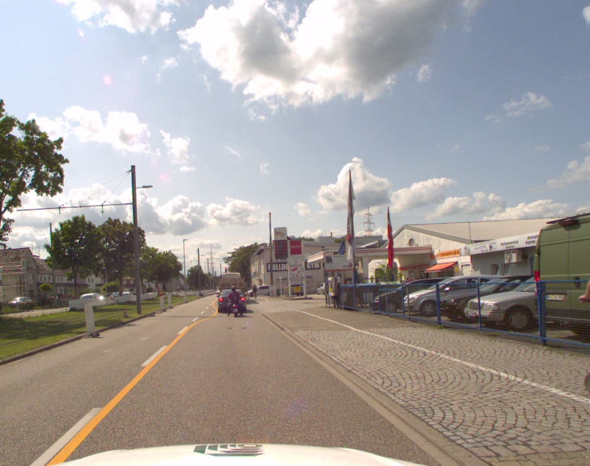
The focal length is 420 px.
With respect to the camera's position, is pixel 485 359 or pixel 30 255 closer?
pixel 485 359

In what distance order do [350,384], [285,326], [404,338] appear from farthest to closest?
[285,326]
[404,338]
[350,384]

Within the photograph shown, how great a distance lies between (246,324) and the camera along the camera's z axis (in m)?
17.0

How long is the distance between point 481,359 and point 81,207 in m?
26.7

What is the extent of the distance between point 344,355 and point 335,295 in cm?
1498

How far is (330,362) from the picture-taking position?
812 centimetres

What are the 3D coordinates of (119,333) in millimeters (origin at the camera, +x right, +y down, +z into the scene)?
(-6648, 3732, 14706)

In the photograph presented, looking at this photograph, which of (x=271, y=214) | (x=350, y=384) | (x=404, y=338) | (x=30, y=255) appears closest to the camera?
(x=350, y=384)

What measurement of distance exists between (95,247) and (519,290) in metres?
39.0

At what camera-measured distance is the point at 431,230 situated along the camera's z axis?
49867mm

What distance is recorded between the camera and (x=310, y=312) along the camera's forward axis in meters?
22.1

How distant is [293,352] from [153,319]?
16.1 meters

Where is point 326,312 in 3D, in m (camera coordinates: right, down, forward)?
(1.46, 3.99, 21.37)

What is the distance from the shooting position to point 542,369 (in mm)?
6904

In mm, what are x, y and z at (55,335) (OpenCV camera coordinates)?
(-9211, 3831, 14547)

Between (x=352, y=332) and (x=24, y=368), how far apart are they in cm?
884

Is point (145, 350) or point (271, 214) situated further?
point (271, 214)

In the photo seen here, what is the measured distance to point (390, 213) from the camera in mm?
28233

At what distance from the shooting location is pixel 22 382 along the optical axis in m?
6.40

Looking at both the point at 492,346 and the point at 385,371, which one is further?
the point at 492,346

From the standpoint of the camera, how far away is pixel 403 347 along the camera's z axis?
937 cm

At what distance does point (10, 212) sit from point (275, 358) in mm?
29591

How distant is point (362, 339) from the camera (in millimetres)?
11041
